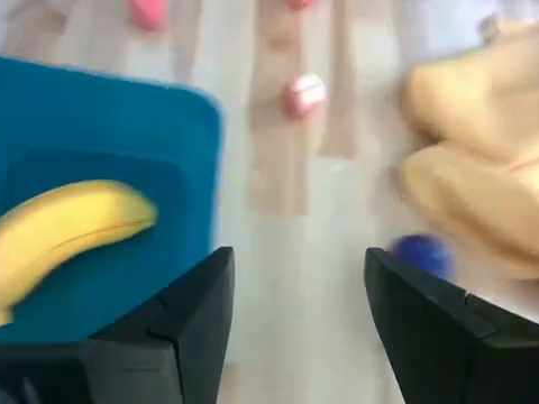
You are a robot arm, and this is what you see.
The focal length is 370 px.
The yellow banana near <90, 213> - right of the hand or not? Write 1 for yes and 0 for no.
0
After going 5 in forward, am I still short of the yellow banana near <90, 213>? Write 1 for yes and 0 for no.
0
